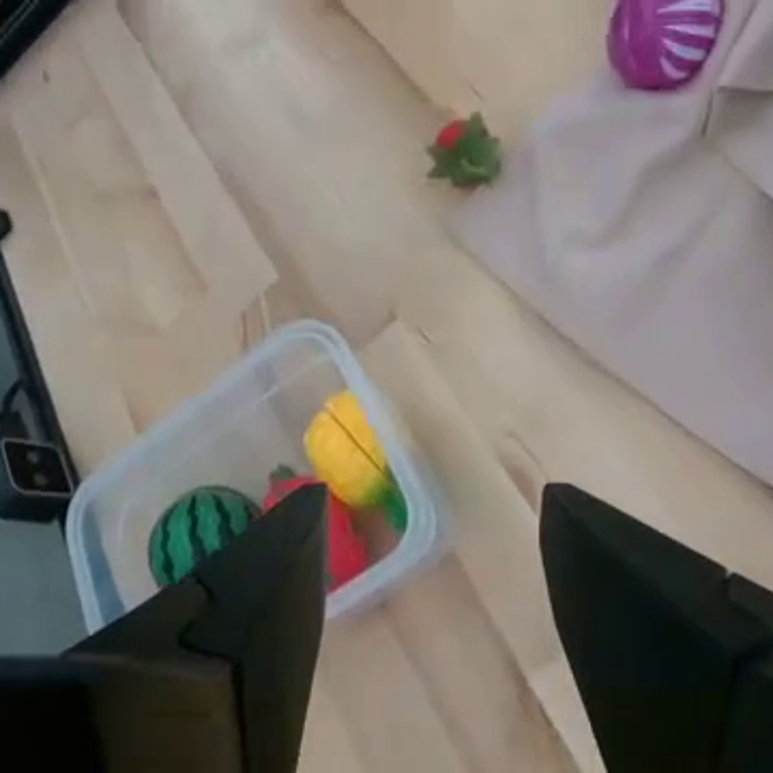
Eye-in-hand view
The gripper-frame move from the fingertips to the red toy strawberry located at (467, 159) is 3.5cm right, 4.1cm up and 29.5cm forward.
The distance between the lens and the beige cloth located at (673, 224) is 33.1cm.
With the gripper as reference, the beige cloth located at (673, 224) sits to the right.
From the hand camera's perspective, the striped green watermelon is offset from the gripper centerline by 12.5cm down.
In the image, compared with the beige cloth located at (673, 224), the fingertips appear lower.
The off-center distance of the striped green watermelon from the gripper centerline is 9.8cm left.
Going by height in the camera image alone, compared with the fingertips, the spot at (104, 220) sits higher.
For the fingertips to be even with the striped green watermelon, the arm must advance 20.7cm.
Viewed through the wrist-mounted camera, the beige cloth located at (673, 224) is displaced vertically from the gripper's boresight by 1.4cm up.
